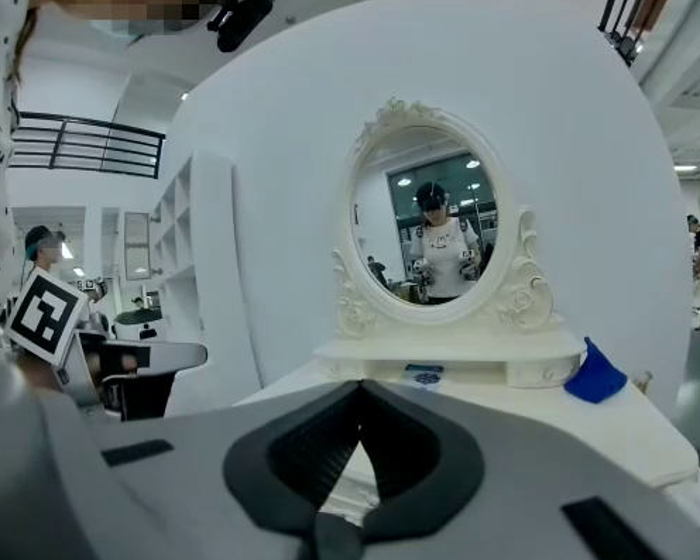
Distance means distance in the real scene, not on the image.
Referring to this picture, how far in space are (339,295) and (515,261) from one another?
553mm

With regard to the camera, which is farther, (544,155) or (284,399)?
(544,155)

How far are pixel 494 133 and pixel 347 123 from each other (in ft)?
1.672

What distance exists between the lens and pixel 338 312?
758 mm

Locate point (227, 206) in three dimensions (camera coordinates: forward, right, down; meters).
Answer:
(1.093, -0.700, -0.414)

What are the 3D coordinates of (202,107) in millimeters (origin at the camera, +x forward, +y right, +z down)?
(1466, -1430, -1627)

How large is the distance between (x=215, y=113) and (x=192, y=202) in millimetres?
1072

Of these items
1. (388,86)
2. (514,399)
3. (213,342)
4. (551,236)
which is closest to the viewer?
(514,399)

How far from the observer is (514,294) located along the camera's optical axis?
1.529 feet

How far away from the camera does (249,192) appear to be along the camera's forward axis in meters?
1.048

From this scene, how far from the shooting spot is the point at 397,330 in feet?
2.119

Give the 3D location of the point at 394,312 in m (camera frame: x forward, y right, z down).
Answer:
(0.645, 0.137, 0.101)

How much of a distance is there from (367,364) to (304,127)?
0.975 m

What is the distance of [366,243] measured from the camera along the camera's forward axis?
0.712 metres

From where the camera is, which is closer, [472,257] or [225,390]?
[472,257]

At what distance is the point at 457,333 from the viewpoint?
0.550 m

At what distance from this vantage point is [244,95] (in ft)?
3.500

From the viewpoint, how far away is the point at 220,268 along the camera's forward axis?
3.410 feet

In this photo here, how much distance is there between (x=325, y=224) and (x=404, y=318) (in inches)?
17.40

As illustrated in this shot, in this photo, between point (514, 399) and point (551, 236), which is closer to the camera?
point (514, 399)

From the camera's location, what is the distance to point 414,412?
0.234 feet

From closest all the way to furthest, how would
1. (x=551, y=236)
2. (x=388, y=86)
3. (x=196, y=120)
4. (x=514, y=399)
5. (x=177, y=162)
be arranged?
(x=514, y=399), (x=551, y=236), (x=388, y=86), (x=196, y=120), (x=177, y=162)

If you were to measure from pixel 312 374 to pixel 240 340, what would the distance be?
0.608 meters
